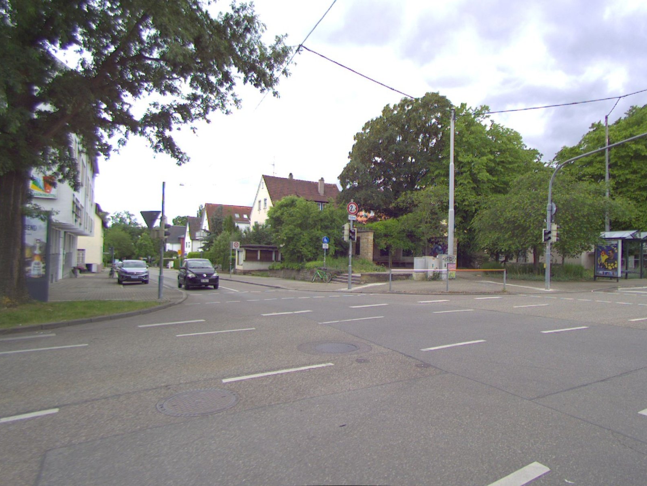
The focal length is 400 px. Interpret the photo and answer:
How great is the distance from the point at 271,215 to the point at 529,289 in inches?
1011

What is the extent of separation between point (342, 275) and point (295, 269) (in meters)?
5.99

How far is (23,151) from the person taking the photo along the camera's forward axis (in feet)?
30.1

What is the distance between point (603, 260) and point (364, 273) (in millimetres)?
13856

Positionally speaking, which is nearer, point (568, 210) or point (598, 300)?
point (598, 300)

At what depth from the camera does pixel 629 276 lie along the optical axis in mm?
21941

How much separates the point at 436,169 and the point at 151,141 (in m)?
27.8

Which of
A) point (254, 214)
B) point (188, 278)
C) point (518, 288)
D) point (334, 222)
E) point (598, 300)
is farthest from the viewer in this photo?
point (254, 214)

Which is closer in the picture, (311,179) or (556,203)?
(556,203)

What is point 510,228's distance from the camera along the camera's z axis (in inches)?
915

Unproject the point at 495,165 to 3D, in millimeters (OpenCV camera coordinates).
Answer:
(15355, -6678, 34718)

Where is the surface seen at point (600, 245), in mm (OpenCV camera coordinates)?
(16115, 115, 22186)

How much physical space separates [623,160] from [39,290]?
36.6 metres

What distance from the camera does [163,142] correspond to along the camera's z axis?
14029 millimetres

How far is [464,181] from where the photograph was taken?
1300 inches

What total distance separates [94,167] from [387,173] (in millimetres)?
30751

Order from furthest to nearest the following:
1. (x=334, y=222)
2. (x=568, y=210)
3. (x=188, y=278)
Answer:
1. (x=334, y=222)
2. (x=568, y=210)
3. (x=188, y=278)

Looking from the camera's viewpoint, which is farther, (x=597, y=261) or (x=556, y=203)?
(x=597, y=261)

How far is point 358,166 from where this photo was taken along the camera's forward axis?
35.4 m

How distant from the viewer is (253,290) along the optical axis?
57.4 ft

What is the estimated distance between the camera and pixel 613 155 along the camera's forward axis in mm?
29339

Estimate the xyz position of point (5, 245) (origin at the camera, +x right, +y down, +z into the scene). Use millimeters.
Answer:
(-7259, 63, 9585)

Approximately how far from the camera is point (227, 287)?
19.2m
